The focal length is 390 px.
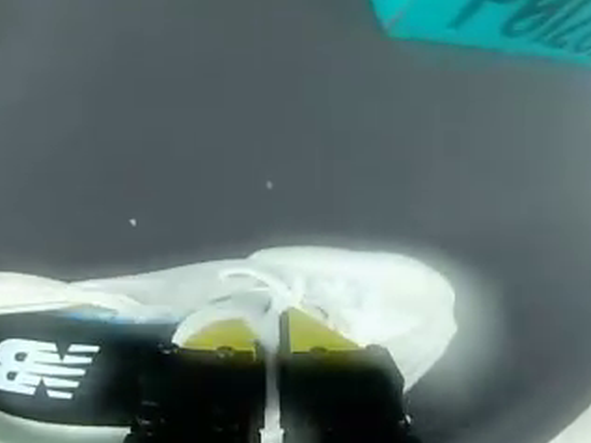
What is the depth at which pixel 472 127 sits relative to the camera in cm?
30.0

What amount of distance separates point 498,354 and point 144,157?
0.972ft

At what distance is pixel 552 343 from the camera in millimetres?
291

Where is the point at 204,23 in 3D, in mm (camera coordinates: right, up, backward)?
(-65, 140, -250)

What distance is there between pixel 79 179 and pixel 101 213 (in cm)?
2.6

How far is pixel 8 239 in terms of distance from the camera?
193 millimetres

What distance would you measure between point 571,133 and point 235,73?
35.7 cm

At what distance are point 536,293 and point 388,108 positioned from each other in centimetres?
20.4

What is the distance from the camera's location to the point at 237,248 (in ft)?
0.762

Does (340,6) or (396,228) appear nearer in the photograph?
(396,228)

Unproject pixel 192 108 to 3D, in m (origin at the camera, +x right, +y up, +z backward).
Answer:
(-0.066, 0.071, -0.238)

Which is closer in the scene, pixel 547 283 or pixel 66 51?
pixel 66 51

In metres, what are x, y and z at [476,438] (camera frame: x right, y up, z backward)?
(0.142, -0.177, -0.255)

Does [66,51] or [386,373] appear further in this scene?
[66,51]

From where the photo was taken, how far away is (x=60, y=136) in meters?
0.211

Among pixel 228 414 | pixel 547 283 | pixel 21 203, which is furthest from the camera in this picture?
pixel 547 283

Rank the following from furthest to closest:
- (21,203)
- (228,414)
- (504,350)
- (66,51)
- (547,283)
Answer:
1. (547,283)
2. (504,350)
3. (66,51)
4. (21,203)
5. (228,414)

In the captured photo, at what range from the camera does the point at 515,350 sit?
27.7 cm

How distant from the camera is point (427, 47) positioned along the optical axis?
0.303 metres

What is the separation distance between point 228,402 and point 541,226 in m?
0.325

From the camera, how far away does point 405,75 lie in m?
0.290

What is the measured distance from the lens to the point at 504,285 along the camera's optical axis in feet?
0.928

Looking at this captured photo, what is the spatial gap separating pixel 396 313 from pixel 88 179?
0.637ft
